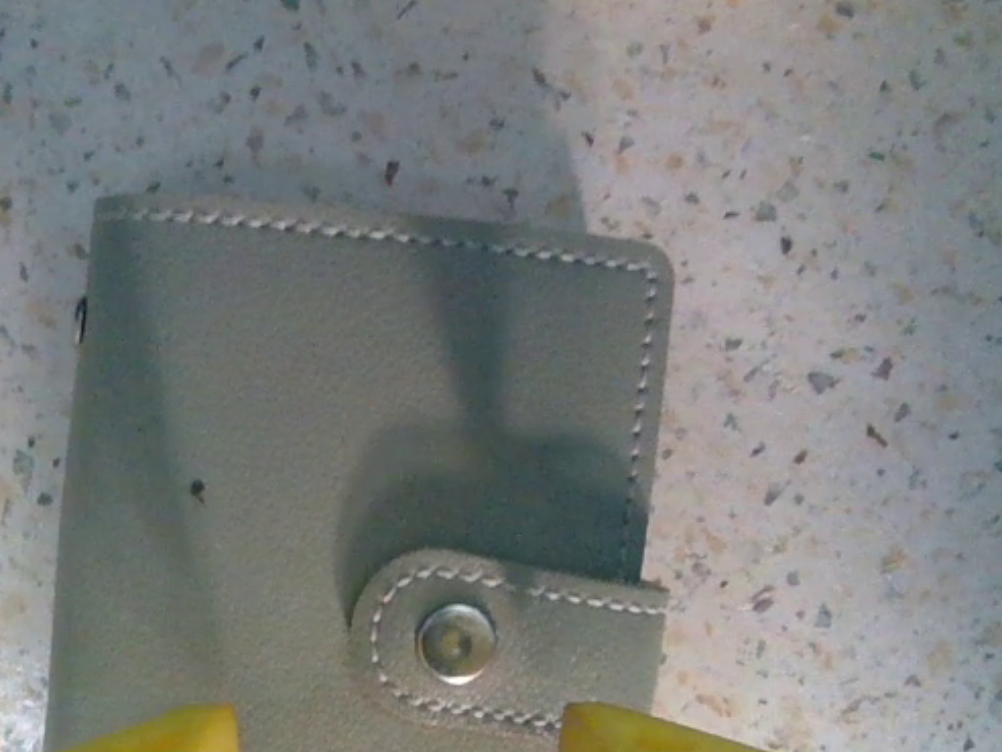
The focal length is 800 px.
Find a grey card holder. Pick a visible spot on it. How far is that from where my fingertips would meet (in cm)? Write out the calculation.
Where the fingertips would meet: pixel (398, 744), depth ≈ 9.3 cm
Grey card holder: pixel (364, 446), depth ≈ 9.9 cm
Forward = object depth - fingertip depth = 9.9 - 9.3 = 0.6 cm
Right of the fingertips ≈ -0.4 cm
Down from the fingertips ≈ -3.5 cm
Total distance = sqrt(forward^2 + right^2 + down^2) = sqrt(0.6^2 + (-0.4)^2 + (-3.5)^2) = 3.6 cm
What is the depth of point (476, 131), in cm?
11.6
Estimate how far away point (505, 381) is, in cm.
10.0
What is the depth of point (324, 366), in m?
0.099
